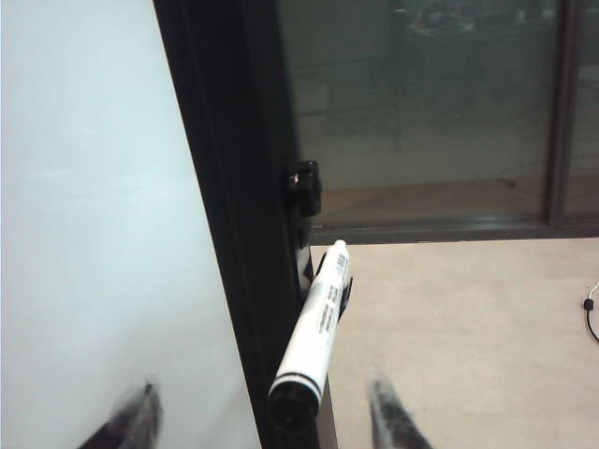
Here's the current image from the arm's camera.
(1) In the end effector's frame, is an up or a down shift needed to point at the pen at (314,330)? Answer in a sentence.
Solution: For pointing at the pen at (314,330), the required vertical shift in the tool frame is down.
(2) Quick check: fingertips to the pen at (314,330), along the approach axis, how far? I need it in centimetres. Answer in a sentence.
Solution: The forward offset of the pen at (314,330) from the gripper's fingertips along the approach axis is 4.6 cm.
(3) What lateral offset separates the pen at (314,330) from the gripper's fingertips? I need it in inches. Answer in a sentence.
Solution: The lateral offset of the pen at (314,330) from the gripper fingertips is 0.5 in to the right.
